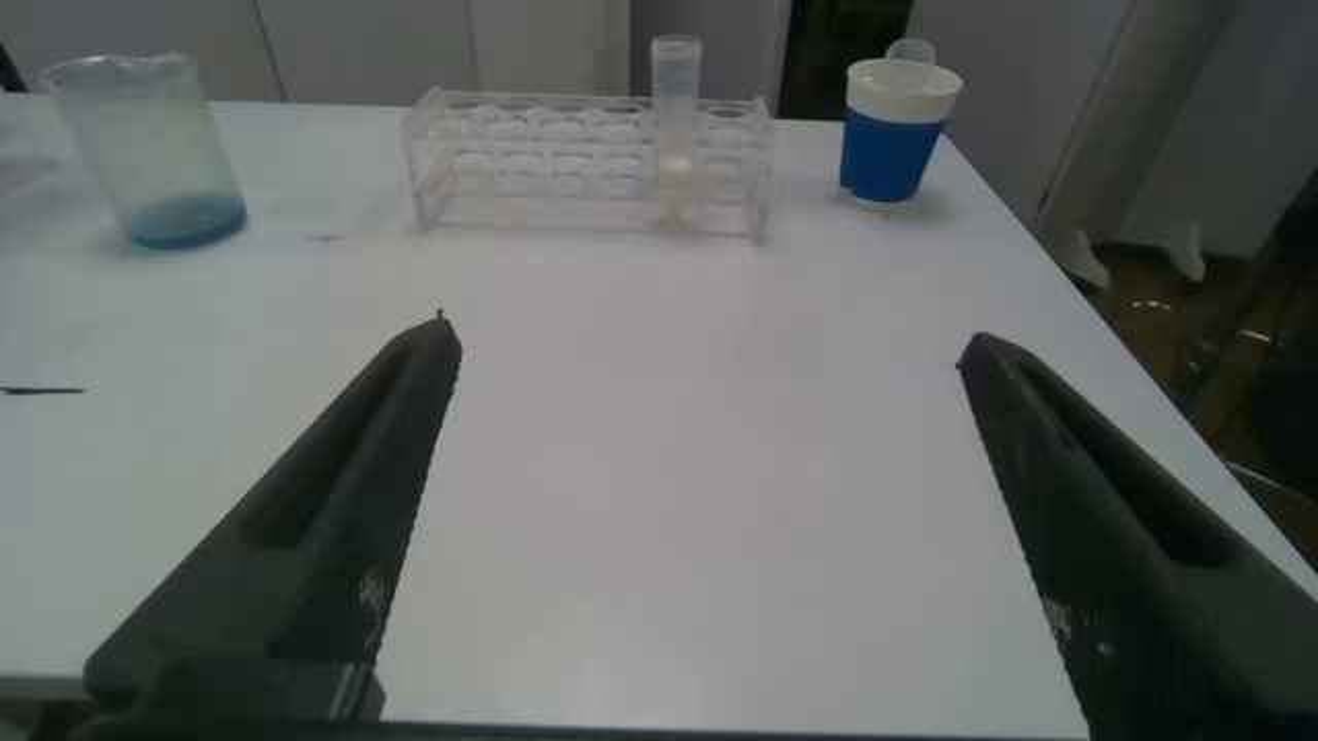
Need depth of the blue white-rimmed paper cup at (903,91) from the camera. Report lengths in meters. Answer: 0.454
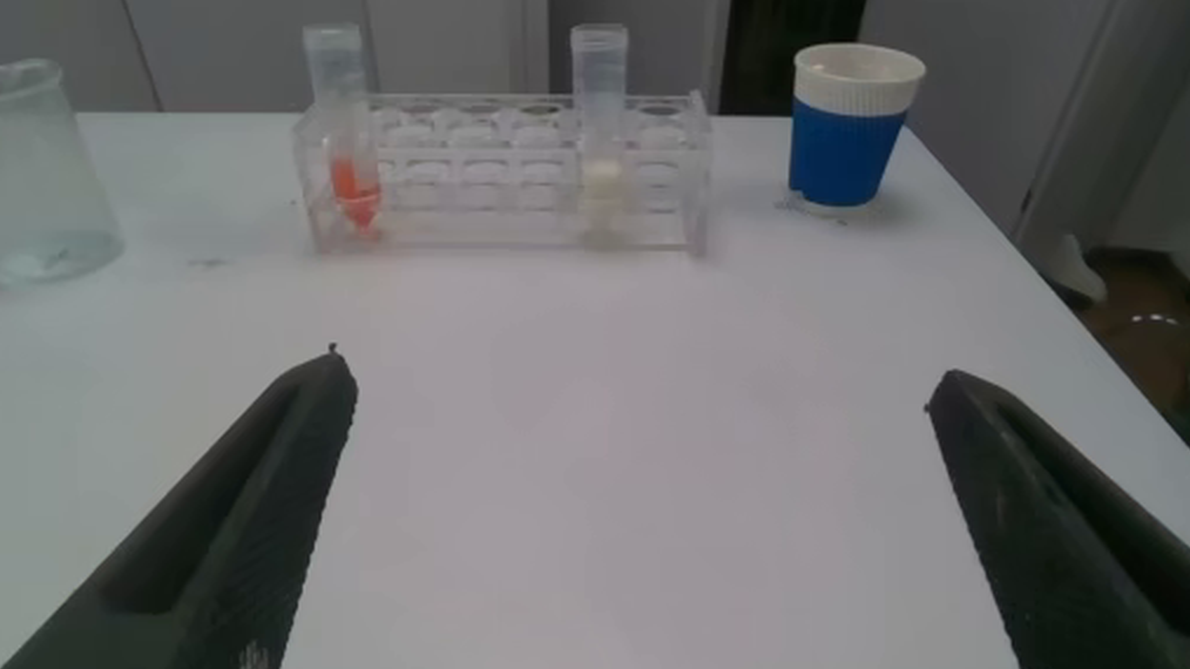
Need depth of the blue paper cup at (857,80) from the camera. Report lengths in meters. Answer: 0.442
